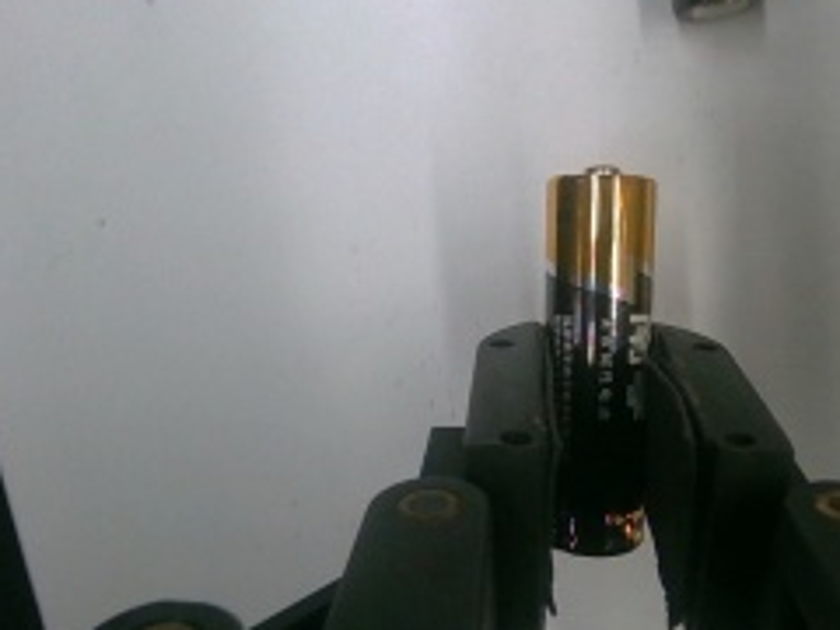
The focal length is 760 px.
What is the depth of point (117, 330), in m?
0.135
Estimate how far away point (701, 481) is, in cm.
8.0
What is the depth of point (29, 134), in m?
0.129
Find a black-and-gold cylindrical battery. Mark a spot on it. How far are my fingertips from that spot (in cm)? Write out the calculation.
Where the fingertips would meet: at (594, 415), depth ≈ 11.2 cm
Black-and-gold cylindrical battery: at (600, 204), depth ≈ 9.6 cm
Ahead = object depth - fingertip depth = 9.6 - 11.2 = -1.6 cm
Right of the fingertips ≈ -0.1 cm
Down from the fingertips ≈ -2.7 cm
Straight-line distance = sqrt(ahead^2 + right^2 + down^2) = sqrt((-1.6)^2 + (-0.1)^2 + (-2.7)^2) = 3.1 cm
